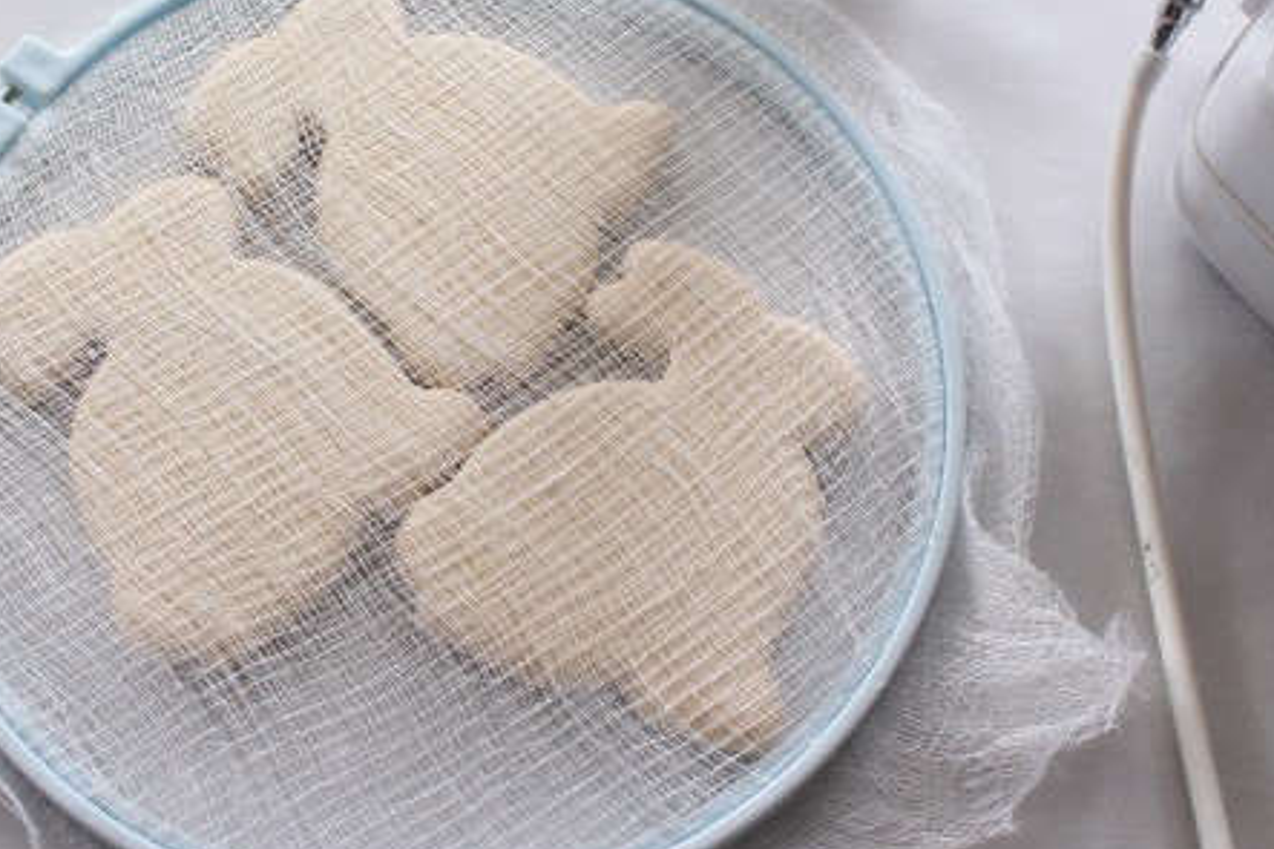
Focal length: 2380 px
Side to side, the width of the cream colored cookie at (214, 415) is about 8.5 cm.
As far as I can tell, the cream colored cookie at (214, 415) is 45.8 cm from the camera.
